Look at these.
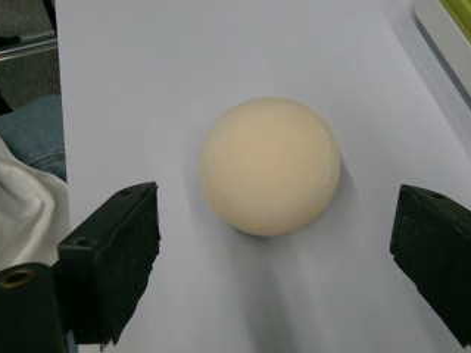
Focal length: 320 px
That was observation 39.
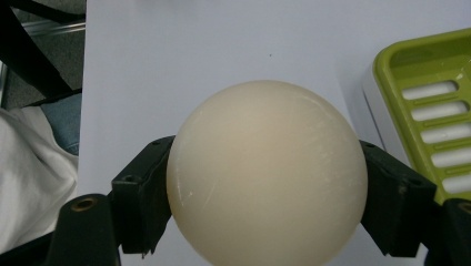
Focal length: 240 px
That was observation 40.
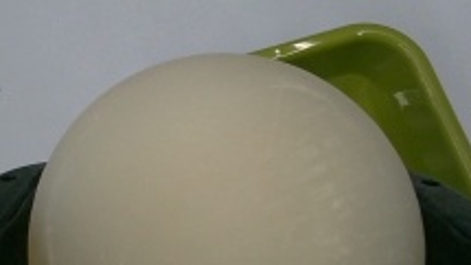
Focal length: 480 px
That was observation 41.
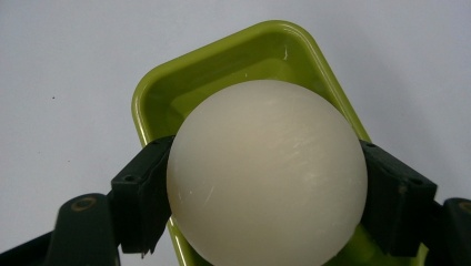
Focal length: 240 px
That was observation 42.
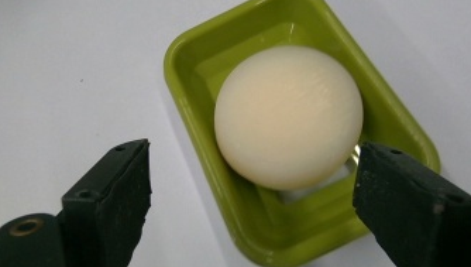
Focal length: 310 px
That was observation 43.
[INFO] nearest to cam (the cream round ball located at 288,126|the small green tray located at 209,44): cream round ball
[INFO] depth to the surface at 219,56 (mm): 181
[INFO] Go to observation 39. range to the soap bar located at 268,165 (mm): 139
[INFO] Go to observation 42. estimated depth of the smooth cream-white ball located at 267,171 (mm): 70
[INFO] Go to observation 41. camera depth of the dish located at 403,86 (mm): 174
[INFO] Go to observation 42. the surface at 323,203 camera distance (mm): 70
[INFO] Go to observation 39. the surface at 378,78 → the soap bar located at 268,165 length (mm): 109
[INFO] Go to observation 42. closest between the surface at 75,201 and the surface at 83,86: surface at 75,201
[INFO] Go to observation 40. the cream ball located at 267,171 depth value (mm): 71
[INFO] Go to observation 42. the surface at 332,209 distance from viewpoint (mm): 70
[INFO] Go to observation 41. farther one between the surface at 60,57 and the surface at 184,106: surface at 60,57
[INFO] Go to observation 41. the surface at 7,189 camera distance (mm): 79
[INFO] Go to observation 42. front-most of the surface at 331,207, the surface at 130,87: surface at 331,207
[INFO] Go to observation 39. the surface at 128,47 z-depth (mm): 223
